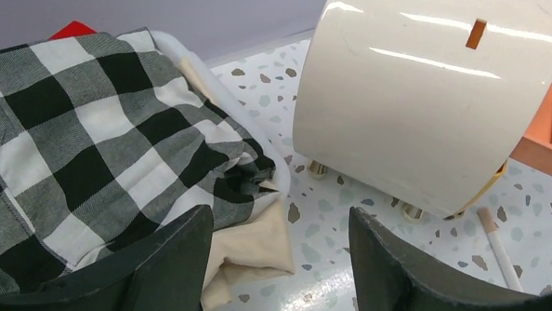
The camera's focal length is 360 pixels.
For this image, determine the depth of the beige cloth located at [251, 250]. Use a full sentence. The camera depth at the beige cloth located at [251, 250] is 260 mm.
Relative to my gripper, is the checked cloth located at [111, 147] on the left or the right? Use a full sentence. Relative to my fingers, the checked cloth located at [111, 147] is on my left.
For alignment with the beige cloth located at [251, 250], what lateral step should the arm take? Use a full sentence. Lining my fingers up with the beige cloth located at [251, 250] takes a sideways move of 26 mm left.
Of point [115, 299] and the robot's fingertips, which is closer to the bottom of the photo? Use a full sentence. Point [115, 299] is nearer the bottom of the photo than the robot's fingertips.
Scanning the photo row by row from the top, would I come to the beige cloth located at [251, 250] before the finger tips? No.
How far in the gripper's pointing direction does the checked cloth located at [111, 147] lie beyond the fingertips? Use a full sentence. The forward offset of the checked cloth located at [111, 147] from the gripper's fingertips along the approach axis is 131 mm.
